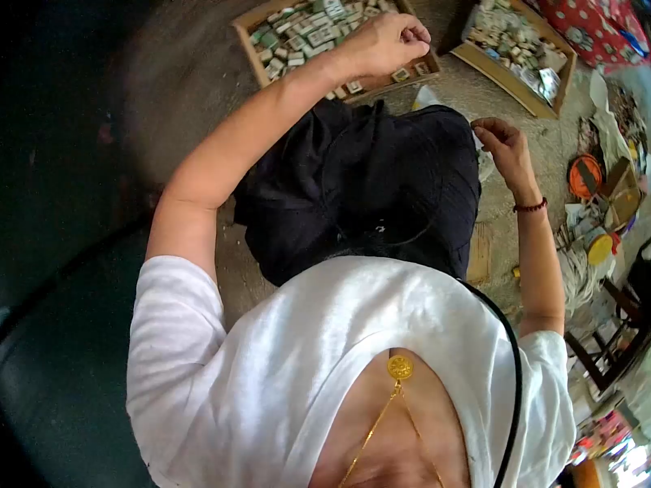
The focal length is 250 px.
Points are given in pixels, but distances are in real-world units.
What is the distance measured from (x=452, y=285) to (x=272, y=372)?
0.175m

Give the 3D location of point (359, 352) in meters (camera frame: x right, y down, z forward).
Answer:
(0.025, 0.084, 0.180)

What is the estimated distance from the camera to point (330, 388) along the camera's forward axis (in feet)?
0.497

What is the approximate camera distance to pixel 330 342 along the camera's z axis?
0.179 m

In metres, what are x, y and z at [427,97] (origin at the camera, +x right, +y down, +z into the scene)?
(0.259, -0.388, 0.537)

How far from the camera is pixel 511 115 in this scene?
508 mm

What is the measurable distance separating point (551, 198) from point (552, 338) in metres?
0.645

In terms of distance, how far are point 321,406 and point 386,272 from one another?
0.137m

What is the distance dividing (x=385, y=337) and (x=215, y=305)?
0.144 m

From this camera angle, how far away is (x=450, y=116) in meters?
0.345

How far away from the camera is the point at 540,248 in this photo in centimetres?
23.8

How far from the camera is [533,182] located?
0.755 feet

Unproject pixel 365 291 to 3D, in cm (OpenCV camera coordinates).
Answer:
(3.5, 4.3, 21.8)

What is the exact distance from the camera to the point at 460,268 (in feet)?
1.336

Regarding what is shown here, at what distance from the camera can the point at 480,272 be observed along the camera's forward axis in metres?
0.735

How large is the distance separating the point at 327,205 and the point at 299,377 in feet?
0.791

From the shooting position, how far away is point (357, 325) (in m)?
0.196
